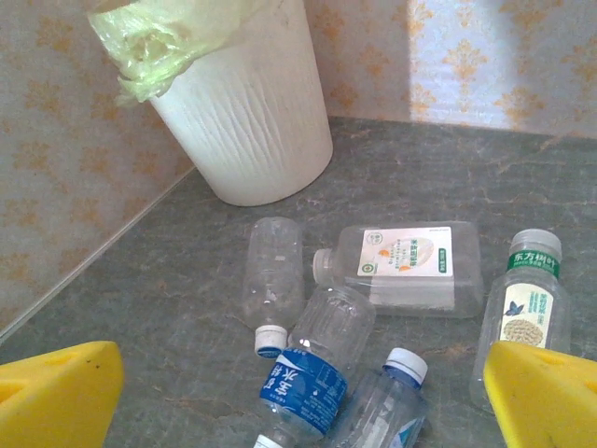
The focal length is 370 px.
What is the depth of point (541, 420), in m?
0.074
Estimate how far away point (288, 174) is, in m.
0.529
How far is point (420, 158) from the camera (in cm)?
52.8
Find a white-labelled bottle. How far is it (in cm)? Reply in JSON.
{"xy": [527, 312], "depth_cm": 27.3}
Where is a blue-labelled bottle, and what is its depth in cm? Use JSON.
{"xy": [305, 386], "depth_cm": 28.3}
